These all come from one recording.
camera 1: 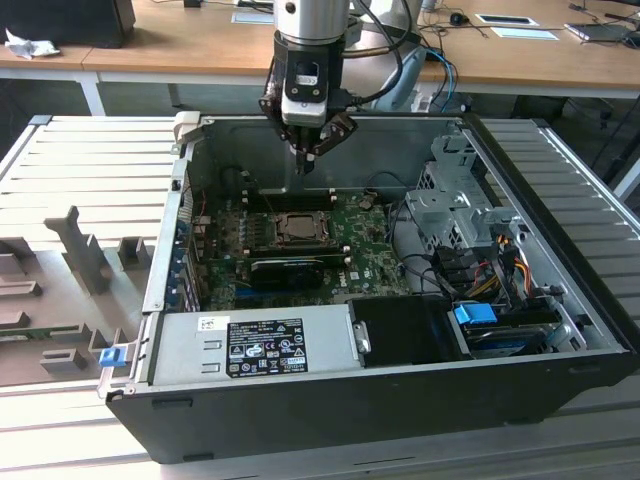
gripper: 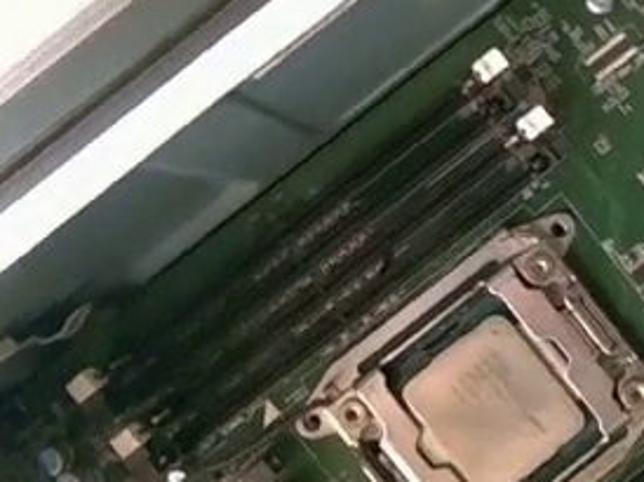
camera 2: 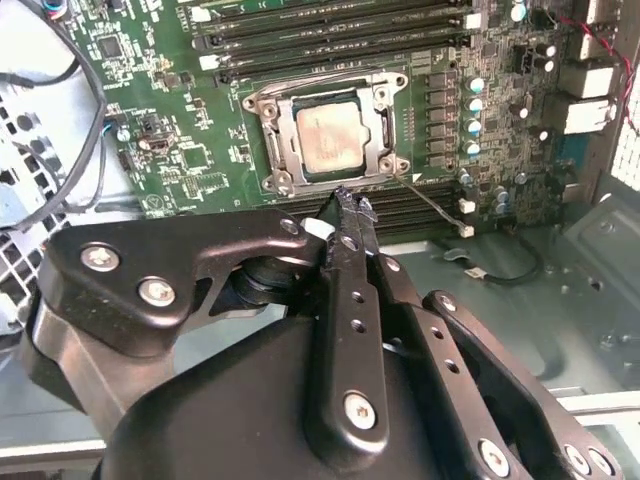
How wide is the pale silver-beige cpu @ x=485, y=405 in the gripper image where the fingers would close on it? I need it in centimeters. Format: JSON {"value_cm": 4.2}
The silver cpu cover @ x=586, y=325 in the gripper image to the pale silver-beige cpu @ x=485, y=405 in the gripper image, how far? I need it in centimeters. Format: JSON {"value_cm": 3.7}
